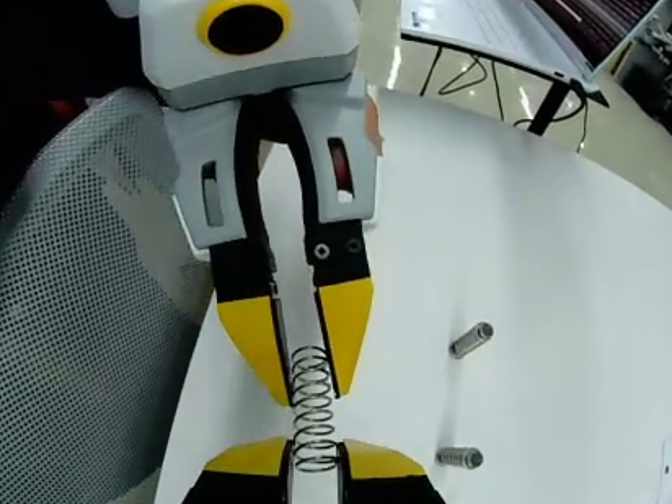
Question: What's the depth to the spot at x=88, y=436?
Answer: around 178 mm

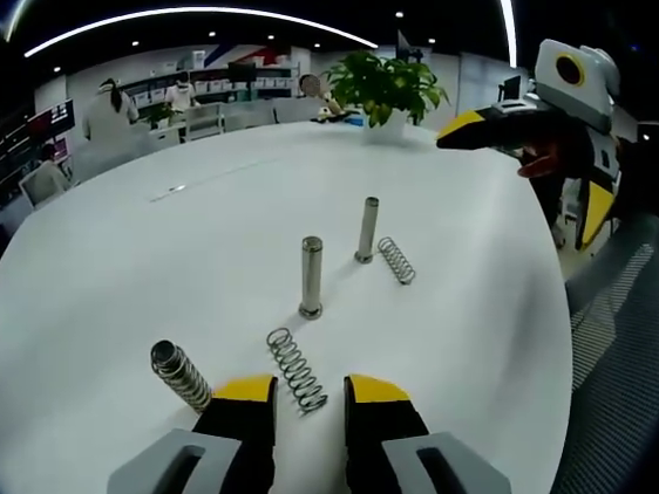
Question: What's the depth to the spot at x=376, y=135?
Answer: around 740 mm

